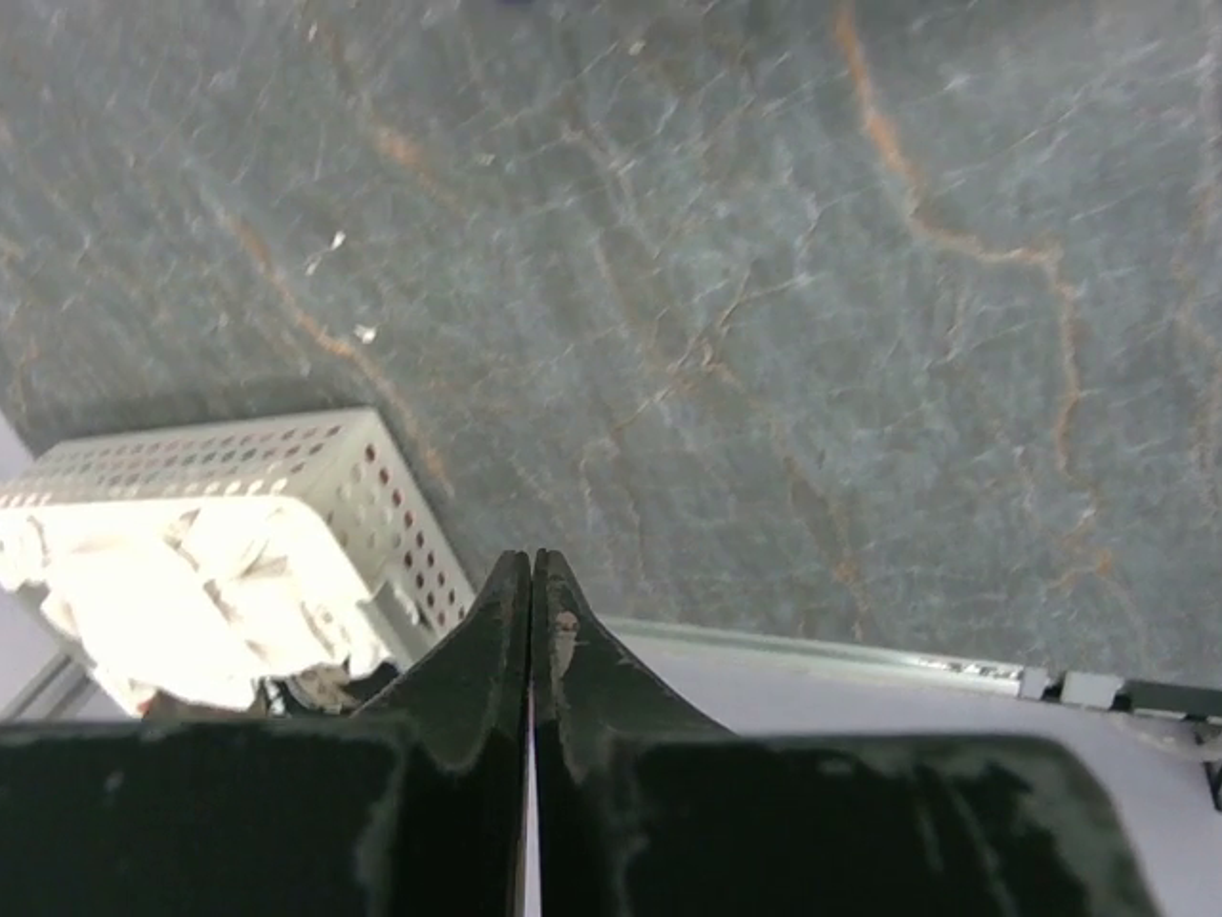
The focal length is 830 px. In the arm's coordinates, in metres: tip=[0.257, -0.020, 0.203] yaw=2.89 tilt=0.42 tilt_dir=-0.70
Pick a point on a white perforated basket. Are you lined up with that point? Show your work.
White perforated basket: at (319, 459)
Spot straight below the gripper: (741, 178)
Gap right in the picture ≈ -0.167 m
Gap up in the picture ≈ -0.139 m
Picture right, in the arm's axes = (cos(yaw), sin(yaw)) = (cos(2.89), sin(2.89)) = (-0.969, 0.249)
Picture up, in the arm's axes = (-sin(yaw), cos(yaw)) = (-0.249, -0.969)
Move = gap right × picture right + gap up × picture up = -0.167 × (-0.969, 0.249) + (-0.139) × (-0.249, -0.969) = (0.196, 0.093) m
New position = tip + move = (0.257, -0.020) + (0.196, 0.093) = (0.453, 0.073) m
Length of the move = √(0.196² + 0.093²) = 0.217 m
Lined up (within 0.02 m)? 0.217 ≥ 0.02, so no
